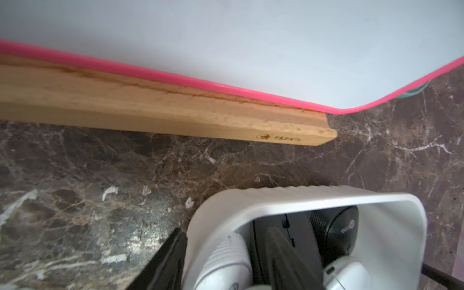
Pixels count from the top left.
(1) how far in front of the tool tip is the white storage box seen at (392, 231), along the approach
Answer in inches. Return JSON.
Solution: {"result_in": 2.2}
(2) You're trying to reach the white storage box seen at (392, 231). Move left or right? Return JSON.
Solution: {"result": "right"}
